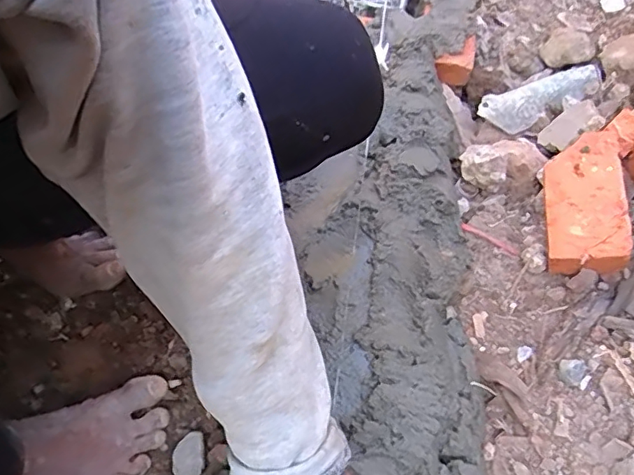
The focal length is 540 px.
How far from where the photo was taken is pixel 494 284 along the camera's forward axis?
582mm

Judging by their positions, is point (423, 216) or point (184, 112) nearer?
point (184, 112)

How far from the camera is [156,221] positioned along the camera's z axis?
29.2 centimetres

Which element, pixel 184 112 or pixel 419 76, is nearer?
pixel 184 112

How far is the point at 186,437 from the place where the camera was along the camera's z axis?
0.524 meters

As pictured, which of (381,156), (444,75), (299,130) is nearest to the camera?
(299,130)

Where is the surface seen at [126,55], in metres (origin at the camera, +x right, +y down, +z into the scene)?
(-0.081, -0.078, 0.247)

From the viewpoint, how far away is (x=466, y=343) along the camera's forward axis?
0.545m

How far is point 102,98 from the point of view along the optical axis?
0.257 m

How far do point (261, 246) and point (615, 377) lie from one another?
356mm

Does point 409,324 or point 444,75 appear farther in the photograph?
point 444,75

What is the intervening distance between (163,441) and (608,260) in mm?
479

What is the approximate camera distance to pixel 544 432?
1.523ft

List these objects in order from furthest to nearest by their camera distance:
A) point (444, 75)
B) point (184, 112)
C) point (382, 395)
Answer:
point (444, 75), point (382, 395), point (184, 112)

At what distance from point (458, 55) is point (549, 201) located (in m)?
0.285

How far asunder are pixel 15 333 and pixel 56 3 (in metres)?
0.484

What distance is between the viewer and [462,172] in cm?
64.6

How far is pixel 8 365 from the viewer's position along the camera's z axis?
0.583 m

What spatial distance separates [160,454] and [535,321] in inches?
16.01

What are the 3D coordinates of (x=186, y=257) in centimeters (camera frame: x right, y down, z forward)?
(-6.7, 1.1, 29.2)

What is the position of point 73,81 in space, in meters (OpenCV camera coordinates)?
(-0.104, -0.067, 0.251)

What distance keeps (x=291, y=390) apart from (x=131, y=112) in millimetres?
183

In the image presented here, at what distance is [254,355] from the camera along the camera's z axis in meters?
0.321
